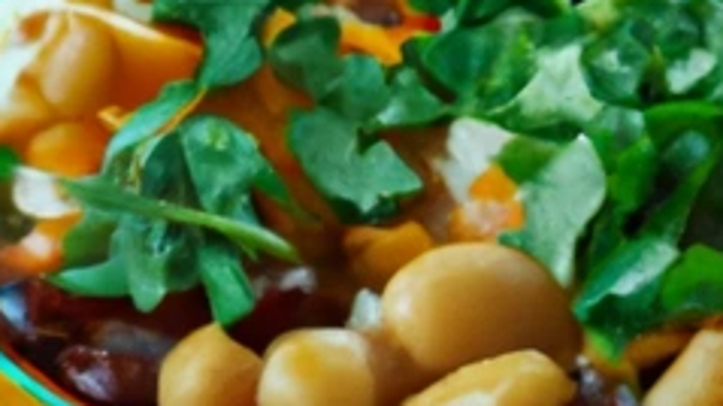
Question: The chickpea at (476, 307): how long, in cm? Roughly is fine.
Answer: around 2 centimetres

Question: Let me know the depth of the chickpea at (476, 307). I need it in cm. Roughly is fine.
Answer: around 37 centimetres

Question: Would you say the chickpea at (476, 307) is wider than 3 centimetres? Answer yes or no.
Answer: no

